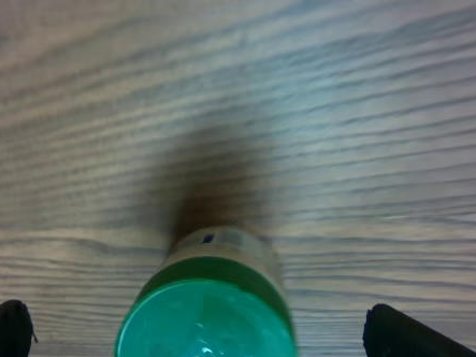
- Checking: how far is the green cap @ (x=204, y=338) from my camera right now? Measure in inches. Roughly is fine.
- ~4in.
